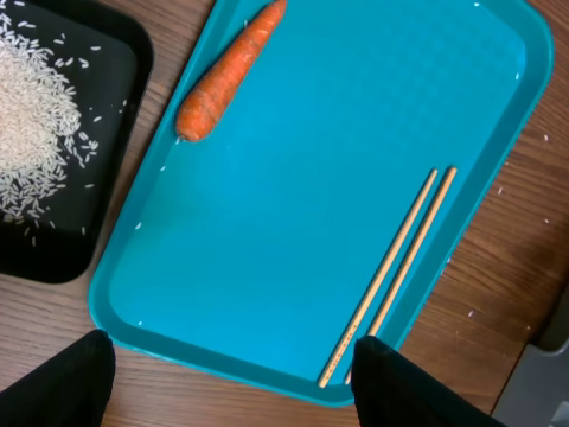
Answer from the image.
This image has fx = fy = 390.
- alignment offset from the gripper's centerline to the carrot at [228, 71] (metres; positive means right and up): -0.005, +0.042
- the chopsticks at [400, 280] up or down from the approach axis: down
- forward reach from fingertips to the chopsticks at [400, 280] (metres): 0.246
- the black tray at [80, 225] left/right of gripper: left
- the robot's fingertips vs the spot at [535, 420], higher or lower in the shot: higher
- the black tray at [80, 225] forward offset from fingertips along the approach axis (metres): 0.193
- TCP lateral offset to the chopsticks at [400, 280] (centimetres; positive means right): +16.6
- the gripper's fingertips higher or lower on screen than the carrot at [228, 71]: lower
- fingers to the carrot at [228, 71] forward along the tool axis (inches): 8.9
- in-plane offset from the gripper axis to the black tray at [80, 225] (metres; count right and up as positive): -0.120, -0.067
